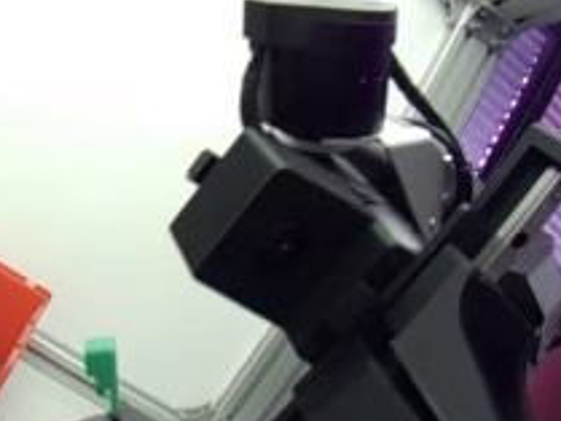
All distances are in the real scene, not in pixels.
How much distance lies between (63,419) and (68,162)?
1.109 feet

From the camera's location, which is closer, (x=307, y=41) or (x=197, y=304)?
(x=307, y=41)

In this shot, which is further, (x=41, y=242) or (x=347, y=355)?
(x=41, y=242)

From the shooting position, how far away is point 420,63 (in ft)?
2.742

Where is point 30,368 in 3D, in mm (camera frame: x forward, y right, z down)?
(738, -326, 211)

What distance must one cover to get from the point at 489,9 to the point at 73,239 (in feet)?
2.144

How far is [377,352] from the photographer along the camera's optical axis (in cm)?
17.8

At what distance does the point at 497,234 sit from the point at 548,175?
2.5 cm

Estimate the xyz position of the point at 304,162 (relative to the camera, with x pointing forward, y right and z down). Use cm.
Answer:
(18.8, 0.8, -1.5)

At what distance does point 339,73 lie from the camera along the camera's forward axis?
0.239 metres

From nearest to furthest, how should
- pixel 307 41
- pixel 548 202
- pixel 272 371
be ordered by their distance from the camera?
pixel 548 202
pixel 307 41
pixel 272 371

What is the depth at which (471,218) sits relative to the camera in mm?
180

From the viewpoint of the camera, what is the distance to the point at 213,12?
782 millimetres

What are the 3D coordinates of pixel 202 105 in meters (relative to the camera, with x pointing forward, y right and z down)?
(0.794, -0.099, -0.138)

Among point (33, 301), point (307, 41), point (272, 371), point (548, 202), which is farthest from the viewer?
point (272, 371)

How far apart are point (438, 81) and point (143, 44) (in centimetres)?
40.2

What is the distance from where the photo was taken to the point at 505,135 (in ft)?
8.521

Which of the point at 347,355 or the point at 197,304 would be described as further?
the point at 197,304

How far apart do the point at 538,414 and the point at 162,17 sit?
2.179 m

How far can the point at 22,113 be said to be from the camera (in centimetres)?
75.5

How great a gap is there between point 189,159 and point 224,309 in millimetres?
211

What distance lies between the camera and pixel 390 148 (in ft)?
0.845

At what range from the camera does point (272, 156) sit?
0.170m
